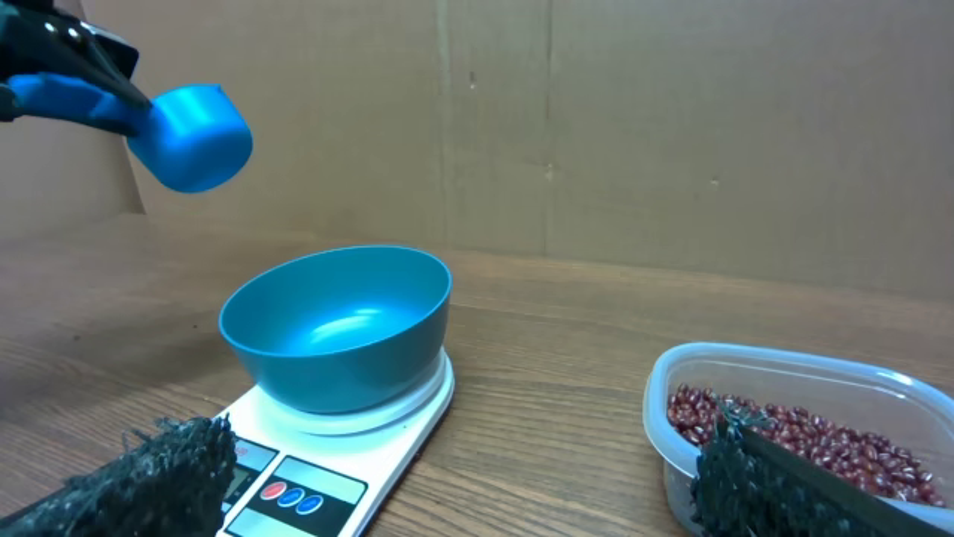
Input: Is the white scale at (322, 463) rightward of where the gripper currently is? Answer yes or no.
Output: No.
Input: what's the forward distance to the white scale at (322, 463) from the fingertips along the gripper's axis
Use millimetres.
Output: It's 158 millimetres.
